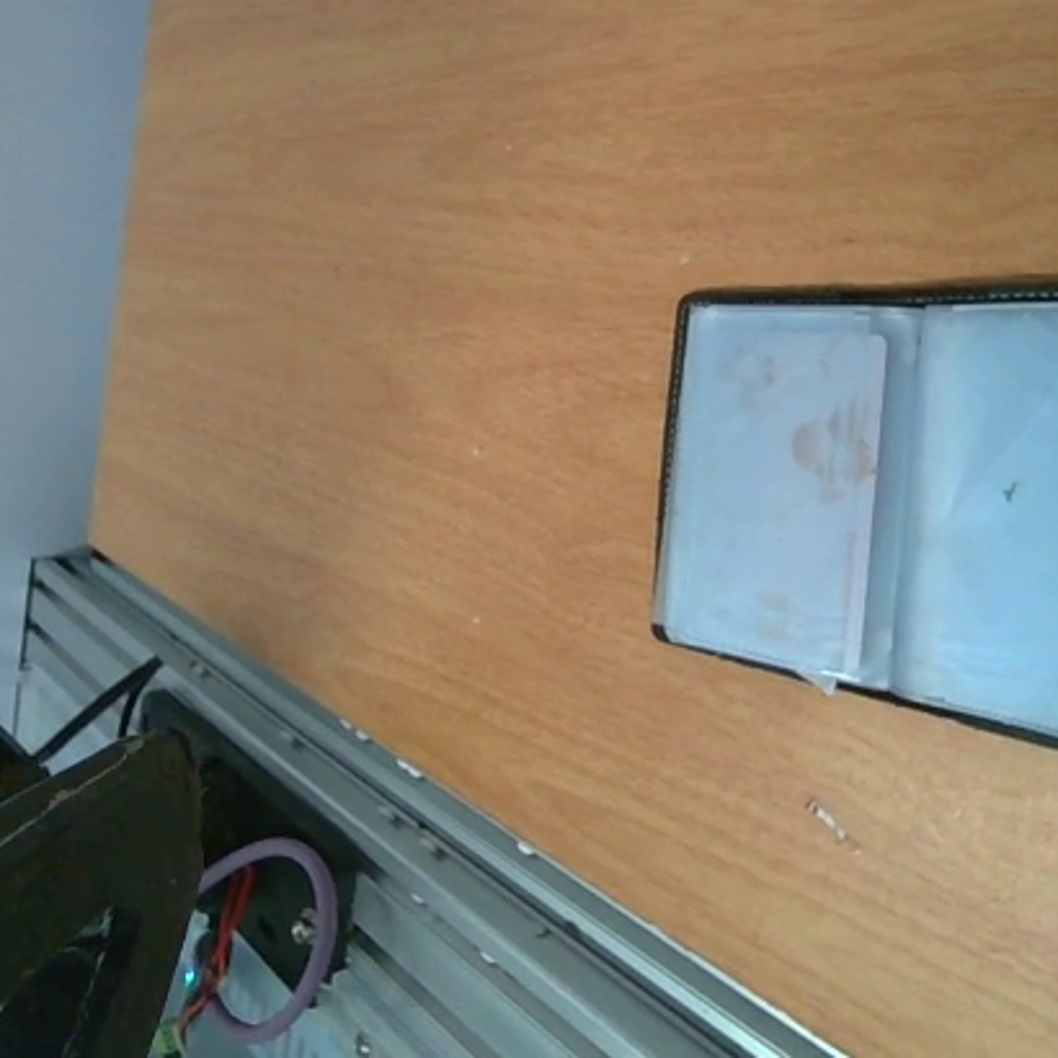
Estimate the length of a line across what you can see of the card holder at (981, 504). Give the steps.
Real size ~ 10.2 cm
Edges: (984, 287), (992, 726)
Apparent size = sqrt((992 - 984)**2 + (726 - 287)**2) = 439 px
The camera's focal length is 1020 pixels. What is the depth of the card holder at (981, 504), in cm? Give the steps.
Depth = focal length * real size / apparent size = 1020 * 10.2 / 439 = 23.7 cm
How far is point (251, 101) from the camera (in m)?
0.507
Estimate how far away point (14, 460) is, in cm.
65.7
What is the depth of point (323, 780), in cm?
44.0
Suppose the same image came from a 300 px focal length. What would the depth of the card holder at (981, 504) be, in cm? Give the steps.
Depth = focal length * real size / apparent size = 300 * 10.2 / 439 = 7.0 cm
